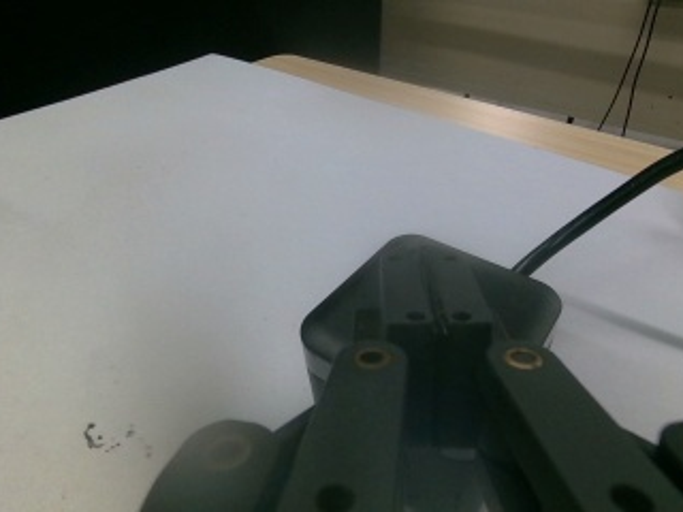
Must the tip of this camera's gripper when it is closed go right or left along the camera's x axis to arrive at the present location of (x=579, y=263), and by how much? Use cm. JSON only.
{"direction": "right", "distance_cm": 10.1}

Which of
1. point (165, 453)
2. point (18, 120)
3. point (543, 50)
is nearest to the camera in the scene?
point (165, 453)

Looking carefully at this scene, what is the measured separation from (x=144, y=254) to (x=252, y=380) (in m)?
0.111

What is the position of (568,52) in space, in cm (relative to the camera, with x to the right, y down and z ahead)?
(62.1, -55.8, 121.6)

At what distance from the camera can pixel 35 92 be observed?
685mm

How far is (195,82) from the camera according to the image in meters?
0.465

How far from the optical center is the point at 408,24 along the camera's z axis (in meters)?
1.488

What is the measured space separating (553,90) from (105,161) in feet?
4.243

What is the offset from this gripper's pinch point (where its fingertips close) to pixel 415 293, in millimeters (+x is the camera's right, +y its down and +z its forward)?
(-2, 2, -13)

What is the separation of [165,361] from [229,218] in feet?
0.335

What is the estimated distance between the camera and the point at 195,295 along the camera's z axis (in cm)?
22.9

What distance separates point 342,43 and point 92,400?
3.672 ft

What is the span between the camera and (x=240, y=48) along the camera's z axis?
90.5cm

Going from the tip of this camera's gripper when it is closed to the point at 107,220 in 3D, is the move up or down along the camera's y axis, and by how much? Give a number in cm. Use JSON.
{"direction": "up", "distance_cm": 2.7}

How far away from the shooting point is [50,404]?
188mm

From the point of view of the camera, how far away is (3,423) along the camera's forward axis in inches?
7.20

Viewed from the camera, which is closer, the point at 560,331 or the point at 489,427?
the point at 489,427

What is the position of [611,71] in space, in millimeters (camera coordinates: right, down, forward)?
(715, -490, 1169)

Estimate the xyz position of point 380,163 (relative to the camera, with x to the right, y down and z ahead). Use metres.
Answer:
(0.027, -0.063, 0.313)

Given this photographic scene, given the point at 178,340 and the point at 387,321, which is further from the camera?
the point at 178,340

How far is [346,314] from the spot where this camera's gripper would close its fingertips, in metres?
0.023

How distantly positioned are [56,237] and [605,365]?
28.9 centimetres

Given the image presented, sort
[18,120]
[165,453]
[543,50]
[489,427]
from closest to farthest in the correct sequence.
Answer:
[489,427]
[165,453]
[18,120]
[543,50]

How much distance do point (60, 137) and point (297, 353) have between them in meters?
0.309

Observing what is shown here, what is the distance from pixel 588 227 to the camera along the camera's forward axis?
0.582 ft

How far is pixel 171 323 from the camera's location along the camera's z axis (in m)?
0.216
